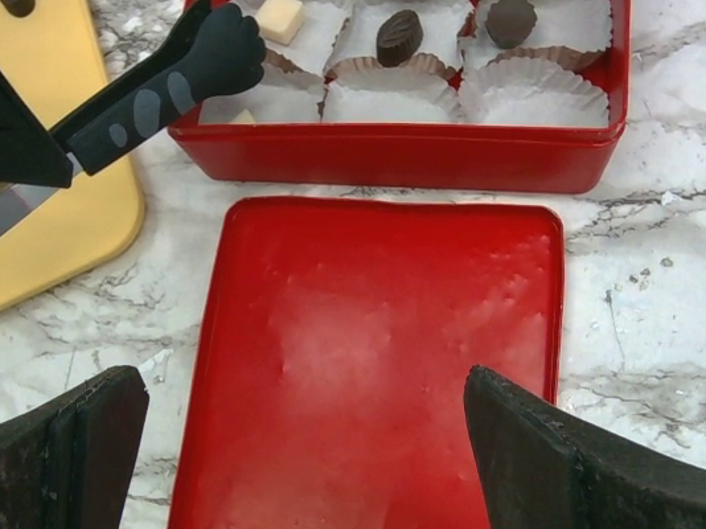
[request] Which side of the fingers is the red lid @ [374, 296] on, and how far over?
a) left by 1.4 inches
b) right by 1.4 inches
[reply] b)
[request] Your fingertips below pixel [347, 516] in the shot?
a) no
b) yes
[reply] a)
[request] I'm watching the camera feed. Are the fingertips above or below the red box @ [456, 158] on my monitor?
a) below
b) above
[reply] a)
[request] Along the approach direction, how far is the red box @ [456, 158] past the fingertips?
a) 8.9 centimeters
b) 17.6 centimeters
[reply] b)
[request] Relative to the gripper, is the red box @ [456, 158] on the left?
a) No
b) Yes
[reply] a)
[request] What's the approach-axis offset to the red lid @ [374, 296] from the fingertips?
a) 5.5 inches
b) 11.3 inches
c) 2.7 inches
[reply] a)
